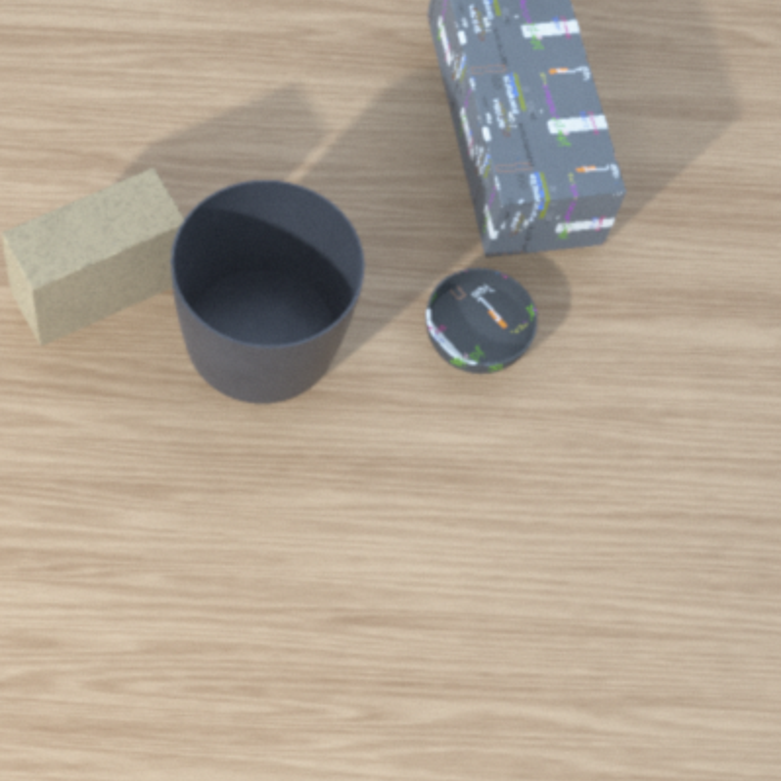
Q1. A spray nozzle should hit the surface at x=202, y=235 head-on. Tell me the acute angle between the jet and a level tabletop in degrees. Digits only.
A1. 5

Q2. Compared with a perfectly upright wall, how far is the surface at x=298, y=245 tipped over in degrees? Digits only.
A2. 7

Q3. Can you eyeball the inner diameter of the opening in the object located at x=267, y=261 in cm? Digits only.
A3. 10.9

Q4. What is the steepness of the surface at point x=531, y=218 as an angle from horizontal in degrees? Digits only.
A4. 90

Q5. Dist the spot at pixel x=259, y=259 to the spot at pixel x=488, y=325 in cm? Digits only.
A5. 15.0

